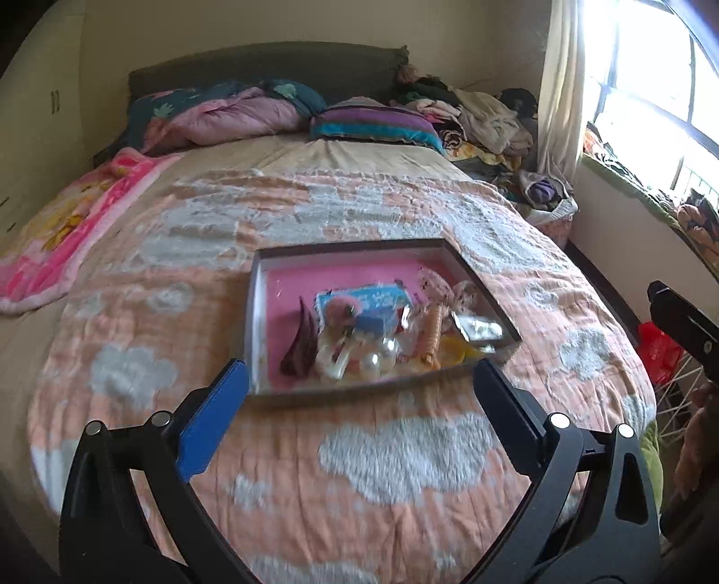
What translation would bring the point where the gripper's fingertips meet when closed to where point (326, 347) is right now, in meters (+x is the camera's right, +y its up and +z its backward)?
(-0.031, -0.026, -0.137)

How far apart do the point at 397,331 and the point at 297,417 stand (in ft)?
0.480

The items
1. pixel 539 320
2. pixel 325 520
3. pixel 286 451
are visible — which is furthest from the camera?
pixel 539 320

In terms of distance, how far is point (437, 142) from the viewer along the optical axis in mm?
1170

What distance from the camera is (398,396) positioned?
0.267m

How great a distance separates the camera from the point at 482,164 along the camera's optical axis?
154.1 cm

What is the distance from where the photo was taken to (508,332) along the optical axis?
303 mm

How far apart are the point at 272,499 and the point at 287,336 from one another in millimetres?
182

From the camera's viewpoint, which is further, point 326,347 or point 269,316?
point 269,316

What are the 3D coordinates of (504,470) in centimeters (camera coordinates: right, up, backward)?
(14.9, -18.7, -20.7)

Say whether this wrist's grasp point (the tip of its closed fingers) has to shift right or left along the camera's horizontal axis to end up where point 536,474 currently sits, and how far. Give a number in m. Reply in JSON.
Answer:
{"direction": "right", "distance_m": 0.050}

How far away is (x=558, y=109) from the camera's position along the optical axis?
1177 millimetres

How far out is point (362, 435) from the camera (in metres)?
0.235

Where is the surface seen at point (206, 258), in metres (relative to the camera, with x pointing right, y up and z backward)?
(-0.248, 0.046, -0.402)

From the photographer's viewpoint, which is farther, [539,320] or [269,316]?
[539,320]

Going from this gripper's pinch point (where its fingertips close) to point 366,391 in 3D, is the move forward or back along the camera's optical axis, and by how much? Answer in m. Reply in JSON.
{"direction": "forward", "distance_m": 0.116}

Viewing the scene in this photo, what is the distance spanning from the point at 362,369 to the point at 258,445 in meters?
0.125

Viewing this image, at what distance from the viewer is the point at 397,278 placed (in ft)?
1.327

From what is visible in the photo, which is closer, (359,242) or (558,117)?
(359,242)

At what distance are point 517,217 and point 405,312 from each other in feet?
1.883

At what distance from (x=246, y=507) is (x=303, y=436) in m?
0.091

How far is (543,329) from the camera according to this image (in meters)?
0.349

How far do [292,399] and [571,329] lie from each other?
17.00 inches

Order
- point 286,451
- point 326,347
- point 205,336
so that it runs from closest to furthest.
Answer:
point 286,451, point 326,347, point 205,336

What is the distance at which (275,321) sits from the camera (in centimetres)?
32.5

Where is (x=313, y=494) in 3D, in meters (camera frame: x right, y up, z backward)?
(-0.039, -0.179, -0.187)

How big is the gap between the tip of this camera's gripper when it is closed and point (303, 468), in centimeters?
15.4
